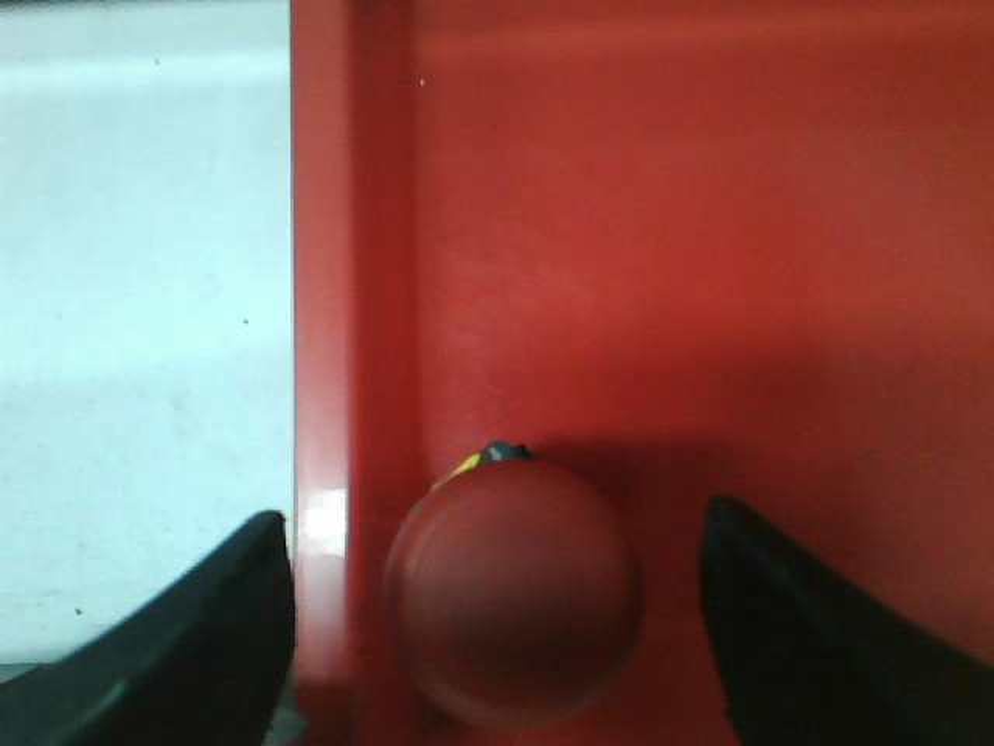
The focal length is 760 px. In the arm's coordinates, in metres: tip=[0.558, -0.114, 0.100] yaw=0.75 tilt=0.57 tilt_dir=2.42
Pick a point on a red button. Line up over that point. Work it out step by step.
Red button: at (513, 599)
Spot straight below the gripper: (511, 564)
Error right in the image ≈ 0.001 m
Error up in the image ≈ -0.004 m
Image right, in the arm's axes = (cos(yaw), sin(yaw)) = (cos(0.75), sin(0.75)) = (0.732, 0.682)
Image up, in the arm's axes = (-sin(yaw), cos(yaw)) = (-0.682, 0.732)
Move = error right * image right + error up * image up = 0.001 * (0.732, 0.682) + (-0.004) * (-0.682, 0.732) = (0.003, -0.002) m
Goal = tip + move = (0.558, -0.114) + (0.003, -0.002) = (0.561, -0.116) m
Length of the move = sqrt(0.003^2 + (-0.002)^2) = 0.004 m
Lined up before moving (within 0.02 m)? 0.004 < 0.02, so yes
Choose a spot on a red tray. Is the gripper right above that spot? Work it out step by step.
Red tray: at (699, 280)
Spot straight below the gripper: (511, 564)
Error right in the image ≈ 0.044 m
Error up in the image ≈ 0.063 m
Image right, in the arm's axes = (cos(yaw), sin(yaw)) = (cos(0.75), sin(0.75)) = (0.732, 0.682)
Image up, in the arm's axes = (-sin(yaw), cos(yaw)) = (-0.682, 0.732)
Move = error right * image right + error up * image up = 0.044 * (0.732, 0.682) + 0.063 * (-0.682, 0.732) = (-0.011, 0.076) m
Goal = tip + move = (0.558, -0.114) + (-0.011, 0.076) = (0.547, -0.038) m
Length of the move = sqrt((-0.011)^2 + 0.076^2) = 0.077 m
Lined up (within 0.02 m)? 0.077 >= 0.02, so no
